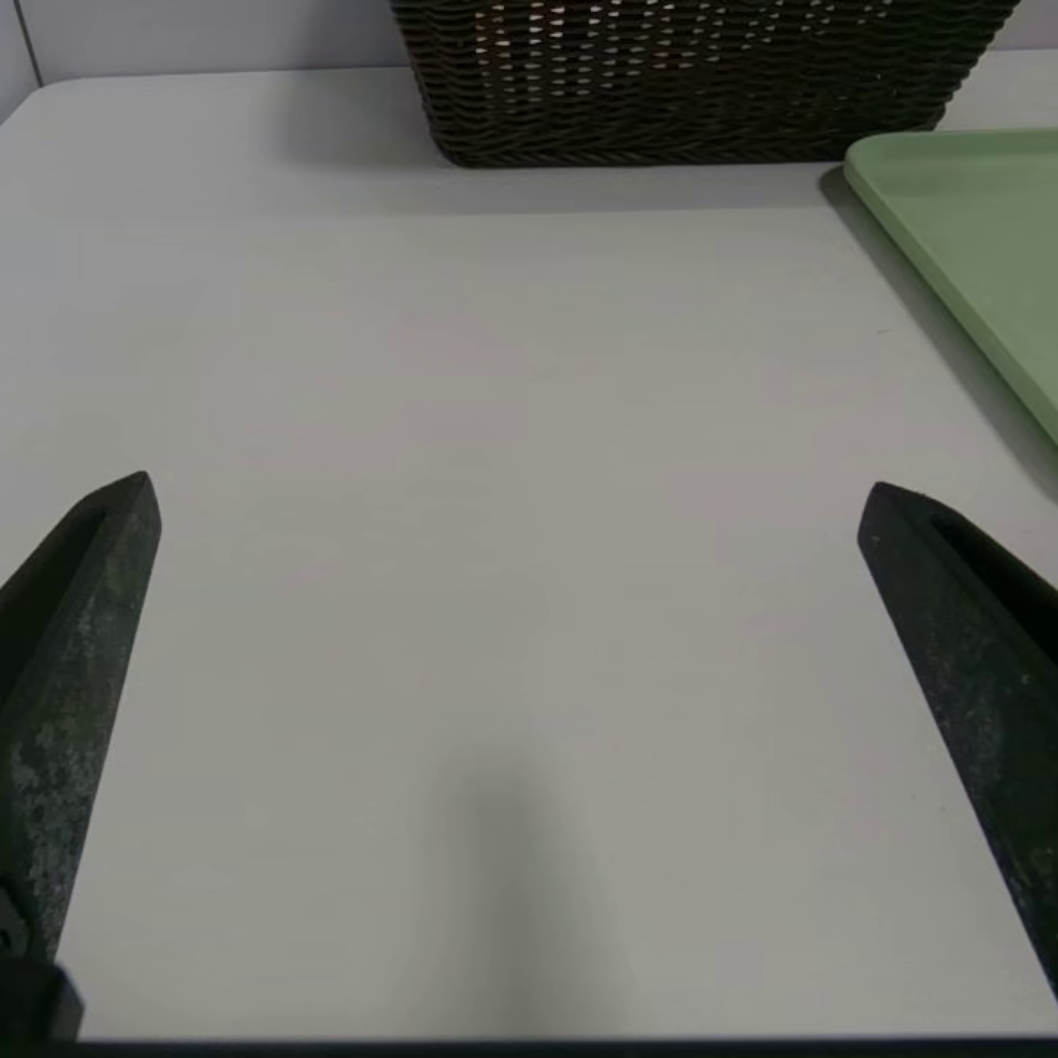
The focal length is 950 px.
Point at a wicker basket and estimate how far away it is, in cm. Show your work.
Location: (567, 83)
Edge pixels: (419, 83), (960, 83)
Size in the image = 960 - 419 = 541 px
True size ≈ 23.7 cm
Depth = focal length · true size / size in the image = 950 · 23.7 / 541 = 41.6 cm
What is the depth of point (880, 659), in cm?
22.8
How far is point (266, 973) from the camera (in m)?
0.179
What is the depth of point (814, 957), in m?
0.177
